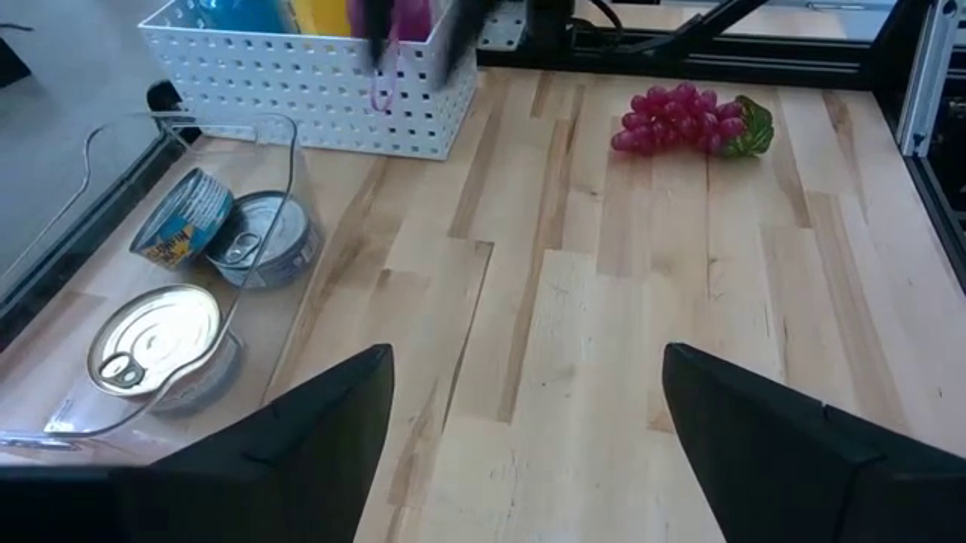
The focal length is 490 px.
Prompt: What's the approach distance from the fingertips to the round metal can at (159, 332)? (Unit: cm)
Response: Approximately 20.2 cm.

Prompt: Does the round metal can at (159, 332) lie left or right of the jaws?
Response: Left.

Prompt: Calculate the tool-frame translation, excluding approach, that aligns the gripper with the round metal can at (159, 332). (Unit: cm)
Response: Left: 23.6 cm, then down: 9.5 cm.

